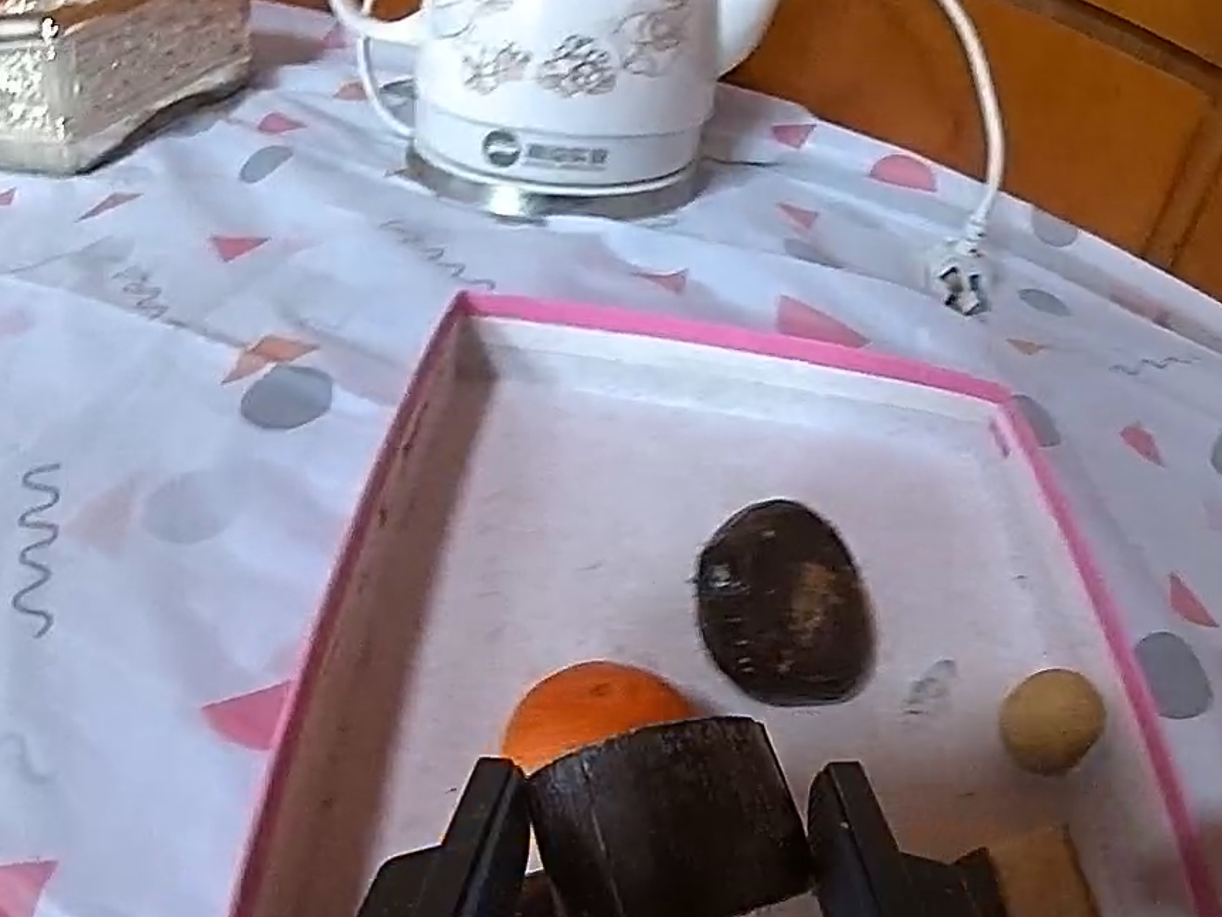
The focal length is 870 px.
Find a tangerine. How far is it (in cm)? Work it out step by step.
Location: (581, 705)
Endpoints: (503, 735), (662, 680)
Size in the image = √((662 - 503)² + (735 - 680)²) = 168 px
True size ≈ 3.1 cm
Distance = focal length × true size / size in the image = 870 × 3.1 / 168 = 16.1 cm
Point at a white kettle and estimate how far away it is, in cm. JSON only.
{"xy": [573, 33], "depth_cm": 32.0}
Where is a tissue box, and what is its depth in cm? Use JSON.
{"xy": [61, 71], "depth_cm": 32.4}
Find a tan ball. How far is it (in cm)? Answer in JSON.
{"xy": [1054, 717], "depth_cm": 19.1}
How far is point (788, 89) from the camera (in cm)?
47.3
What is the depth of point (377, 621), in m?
0.197
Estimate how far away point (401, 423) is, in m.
0.216
